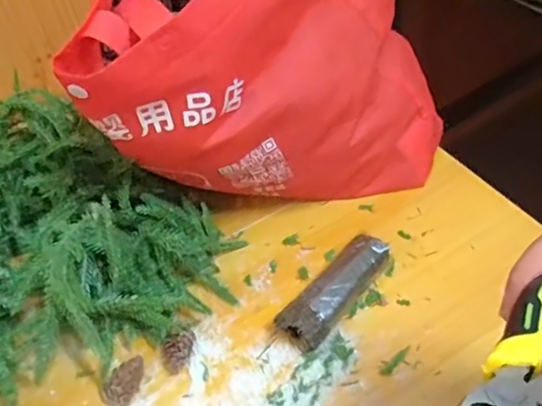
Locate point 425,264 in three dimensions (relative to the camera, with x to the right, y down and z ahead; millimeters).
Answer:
(131, 52, 472)

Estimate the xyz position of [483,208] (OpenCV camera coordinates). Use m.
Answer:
(0.193, 0.005, 0.502)

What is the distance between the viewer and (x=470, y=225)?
1.616ft

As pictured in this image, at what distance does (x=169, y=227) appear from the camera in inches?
18.62

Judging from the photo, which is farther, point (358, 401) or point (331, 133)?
point (331, 133)

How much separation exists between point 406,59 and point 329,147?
0.437 ft

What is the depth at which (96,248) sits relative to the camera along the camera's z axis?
0.43 m

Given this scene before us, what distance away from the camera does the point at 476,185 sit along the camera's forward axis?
521mm

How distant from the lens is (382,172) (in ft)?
1.70

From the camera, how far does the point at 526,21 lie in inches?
27.21

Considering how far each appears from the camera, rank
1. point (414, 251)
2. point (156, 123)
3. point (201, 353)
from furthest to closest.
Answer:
1. point (414, 251)
2. point (201, 353)
3. point (156, 123)

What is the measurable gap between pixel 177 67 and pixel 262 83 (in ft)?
0.27

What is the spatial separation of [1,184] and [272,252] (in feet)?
0.77

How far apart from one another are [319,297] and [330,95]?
160mm

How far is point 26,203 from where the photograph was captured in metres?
0.50

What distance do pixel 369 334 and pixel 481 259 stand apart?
0.399ft

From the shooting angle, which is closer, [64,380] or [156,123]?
[156,123]

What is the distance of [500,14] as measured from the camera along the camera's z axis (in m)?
0.72

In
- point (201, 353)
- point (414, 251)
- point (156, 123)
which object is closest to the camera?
point (156, 123)

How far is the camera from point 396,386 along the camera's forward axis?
0.40 meters

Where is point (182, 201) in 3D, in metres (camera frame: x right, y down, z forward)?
(-0.075, -0.001, 0.496)

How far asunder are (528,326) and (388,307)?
0.818 ft

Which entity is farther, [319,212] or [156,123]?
[319,212]
